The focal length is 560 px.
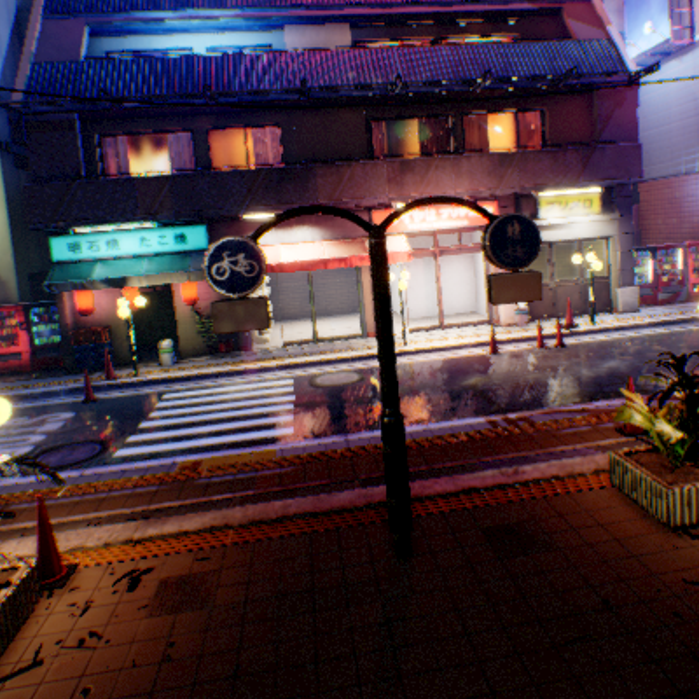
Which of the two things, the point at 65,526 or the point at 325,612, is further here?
the point at 65,526

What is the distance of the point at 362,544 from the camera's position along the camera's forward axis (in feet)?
19.6

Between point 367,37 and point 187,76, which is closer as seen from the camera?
point 187,76

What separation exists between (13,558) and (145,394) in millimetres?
8397

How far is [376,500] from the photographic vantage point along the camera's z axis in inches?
265

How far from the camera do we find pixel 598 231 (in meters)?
17.5

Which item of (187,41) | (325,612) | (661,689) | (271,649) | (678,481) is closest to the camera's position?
(661,689)

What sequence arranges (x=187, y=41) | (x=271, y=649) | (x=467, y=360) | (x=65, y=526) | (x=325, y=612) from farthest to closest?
(x=187, y=41)
(x=467, y=360)
(x=65, y=526)
(x=325, y=612)
(x=271, y=649)

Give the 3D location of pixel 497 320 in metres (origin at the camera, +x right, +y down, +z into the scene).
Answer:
(4.86, -1.02, 18.14)

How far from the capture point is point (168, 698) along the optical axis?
4353mm

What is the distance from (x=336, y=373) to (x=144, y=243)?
6.96 metres

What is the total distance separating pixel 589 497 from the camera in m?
6.39

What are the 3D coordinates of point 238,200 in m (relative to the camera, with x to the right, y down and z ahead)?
(-3.10, -4.25, 15.44)

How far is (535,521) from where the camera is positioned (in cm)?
603

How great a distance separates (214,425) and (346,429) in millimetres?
2830

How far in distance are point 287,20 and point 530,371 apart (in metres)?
13.0

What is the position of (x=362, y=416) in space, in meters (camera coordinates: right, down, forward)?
(0.28, 1.24, 11.16)

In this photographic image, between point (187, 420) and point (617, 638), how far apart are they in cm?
942

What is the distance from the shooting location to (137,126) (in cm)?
1604

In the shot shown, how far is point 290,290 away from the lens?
2332 centimetres

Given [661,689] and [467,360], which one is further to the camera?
[467,360]

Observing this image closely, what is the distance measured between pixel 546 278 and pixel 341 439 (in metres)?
14.3

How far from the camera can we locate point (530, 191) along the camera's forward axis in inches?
635
